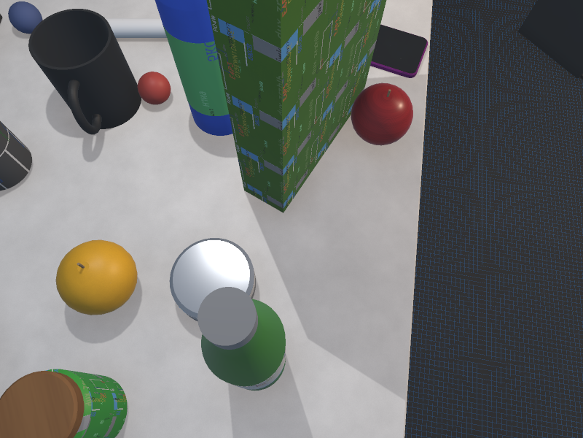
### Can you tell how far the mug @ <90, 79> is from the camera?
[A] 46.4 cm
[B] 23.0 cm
[A] 46.4 cm

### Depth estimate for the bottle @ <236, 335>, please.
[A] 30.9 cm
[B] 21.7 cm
[B] 21.7 cm

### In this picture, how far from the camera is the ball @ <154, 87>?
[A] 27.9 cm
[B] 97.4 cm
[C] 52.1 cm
[C] 52.1 cm

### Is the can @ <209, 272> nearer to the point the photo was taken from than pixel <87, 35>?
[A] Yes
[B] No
[A] Yes

